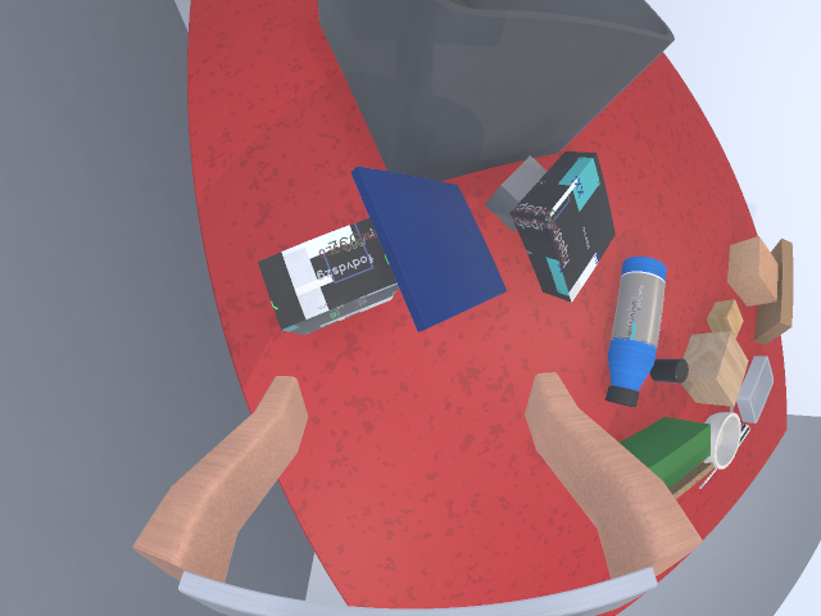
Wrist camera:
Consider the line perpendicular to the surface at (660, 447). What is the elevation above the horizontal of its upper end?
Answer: ~0°
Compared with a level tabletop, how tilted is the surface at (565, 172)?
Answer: ~54°
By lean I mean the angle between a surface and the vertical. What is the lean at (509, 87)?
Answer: ~0°
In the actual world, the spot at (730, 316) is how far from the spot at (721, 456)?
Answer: ~7.1in
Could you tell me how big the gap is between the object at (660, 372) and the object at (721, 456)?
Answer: ~4.4in
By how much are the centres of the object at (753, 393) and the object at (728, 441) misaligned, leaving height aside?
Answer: ~5.1in
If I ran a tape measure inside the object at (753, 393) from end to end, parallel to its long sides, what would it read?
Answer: ~3.1in
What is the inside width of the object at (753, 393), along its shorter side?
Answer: ~1.8in
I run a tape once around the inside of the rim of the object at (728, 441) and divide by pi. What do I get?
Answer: ~2.4in
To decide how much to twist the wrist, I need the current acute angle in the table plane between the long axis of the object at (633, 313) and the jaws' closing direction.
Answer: ~72°
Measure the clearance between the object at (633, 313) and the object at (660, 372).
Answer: ~1.2in
